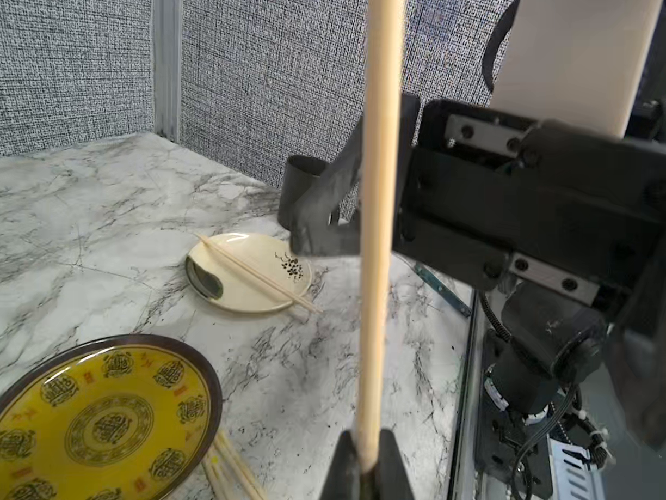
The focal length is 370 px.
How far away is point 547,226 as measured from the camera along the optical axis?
0.411 ft

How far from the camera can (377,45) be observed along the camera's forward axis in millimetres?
56

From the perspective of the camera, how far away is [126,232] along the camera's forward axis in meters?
0.475

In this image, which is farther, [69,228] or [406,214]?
[69,228]

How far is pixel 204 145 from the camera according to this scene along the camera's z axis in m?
0.808

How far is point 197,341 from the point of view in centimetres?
36.6

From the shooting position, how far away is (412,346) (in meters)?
0.431

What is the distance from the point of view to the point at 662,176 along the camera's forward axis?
0.330 feet

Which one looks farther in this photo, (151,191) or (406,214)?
(151,191)

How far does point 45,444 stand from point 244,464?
0.133 meters

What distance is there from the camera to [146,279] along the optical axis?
0.419 metres

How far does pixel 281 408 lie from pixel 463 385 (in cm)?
20.5

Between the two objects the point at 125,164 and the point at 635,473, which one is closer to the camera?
the point at 635,473

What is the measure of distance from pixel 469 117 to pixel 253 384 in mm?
290

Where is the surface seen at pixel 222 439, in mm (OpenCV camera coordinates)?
(-85, 139, 297)

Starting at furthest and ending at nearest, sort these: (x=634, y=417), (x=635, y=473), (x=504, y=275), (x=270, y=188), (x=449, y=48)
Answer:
(x=270, y=188), (x=449, y=48), (x=635, y=473), (x=504, y=275), (x=634, y=417)

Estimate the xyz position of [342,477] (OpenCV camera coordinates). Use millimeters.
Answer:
(2, 41, 71)

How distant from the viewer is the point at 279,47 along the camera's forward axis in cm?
66.4

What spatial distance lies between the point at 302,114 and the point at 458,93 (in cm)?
28.8

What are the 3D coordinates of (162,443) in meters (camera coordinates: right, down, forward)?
(-0.124, 0.133, 0.282)

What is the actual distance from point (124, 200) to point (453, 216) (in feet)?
1.698

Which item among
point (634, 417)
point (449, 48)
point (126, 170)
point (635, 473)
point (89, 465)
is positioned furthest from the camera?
point (126, 170)

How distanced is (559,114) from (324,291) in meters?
0.374
